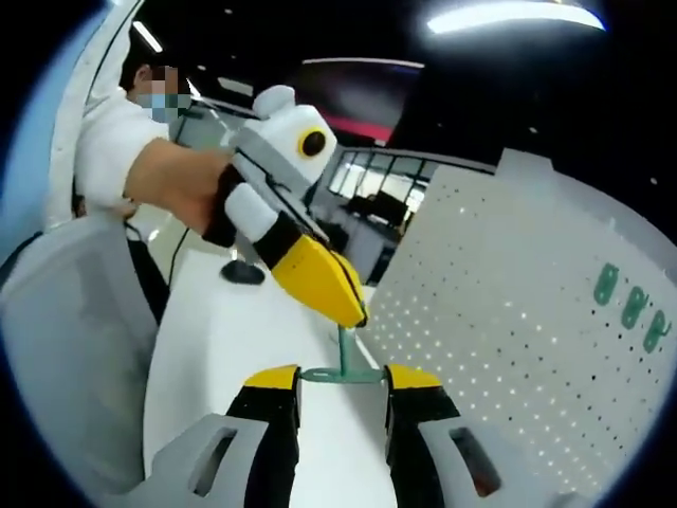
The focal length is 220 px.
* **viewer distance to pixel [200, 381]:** 20.5 cm
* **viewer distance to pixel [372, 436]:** 23.4 cm
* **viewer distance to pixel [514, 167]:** 204.4 cm
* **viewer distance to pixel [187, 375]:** 20.2 cm
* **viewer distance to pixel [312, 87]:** 66.8 cm
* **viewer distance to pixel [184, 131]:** 363.2 cm
